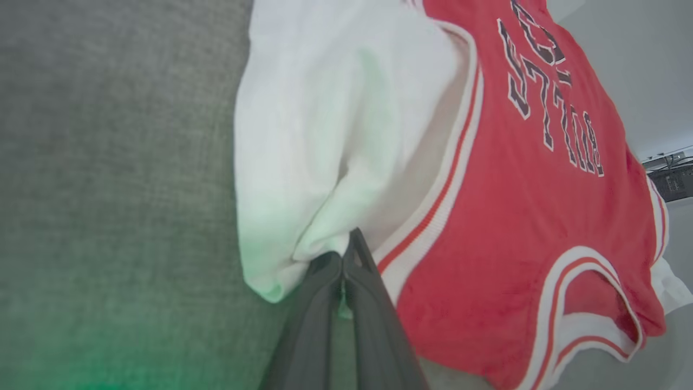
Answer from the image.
### What distance separates the surface at (178, 53) from the camera, in centimeters?
7.8

### How far does the camera sit from the surface at (184, 146), in centimeters?
7.6

### How far from the camera would you say the surface at (175, 166) is, in centimeters?
7.4

### Now find how far the surface at (122, 299) is from the surface at (183, 170). In centimeters, please.
3.6

